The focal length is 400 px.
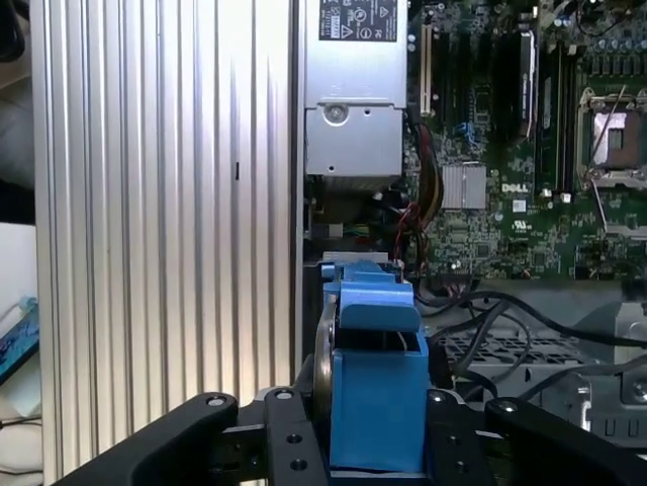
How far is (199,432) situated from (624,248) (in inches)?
18.02

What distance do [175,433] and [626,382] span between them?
0.377m

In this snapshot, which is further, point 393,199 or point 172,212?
point 172,212

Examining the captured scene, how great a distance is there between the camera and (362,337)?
4.23 inches

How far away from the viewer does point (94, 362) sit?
0.430m

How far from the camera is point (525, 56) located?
32.9 cm

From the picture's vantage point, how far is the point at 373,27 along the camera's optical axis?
253mm

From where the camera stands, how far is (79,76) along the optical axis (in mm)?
419

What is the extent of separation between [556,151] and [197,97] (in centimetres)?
36.3

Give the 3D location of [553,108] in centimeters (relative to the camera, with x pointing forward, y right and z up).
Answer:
(38.0, 22.1, 13.4)

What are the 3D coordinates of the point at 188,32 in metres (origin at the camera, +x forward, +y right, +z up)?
(0.420, -0.142, 0.228)

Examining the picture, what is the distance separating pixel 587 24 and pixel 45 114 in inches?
22.15

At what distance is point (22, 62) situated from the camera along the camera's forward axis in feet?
1.758

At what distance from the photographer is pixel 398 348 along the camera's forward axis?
105 mm

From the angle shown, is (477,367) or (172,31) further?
(172,31)

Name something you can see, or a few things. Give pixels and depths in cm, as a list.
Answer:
- blue carrier [375, 395]: 10.0 cm

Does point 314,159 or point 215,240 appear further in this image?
point 215,240

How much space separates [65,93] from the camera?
42.1 centimetres
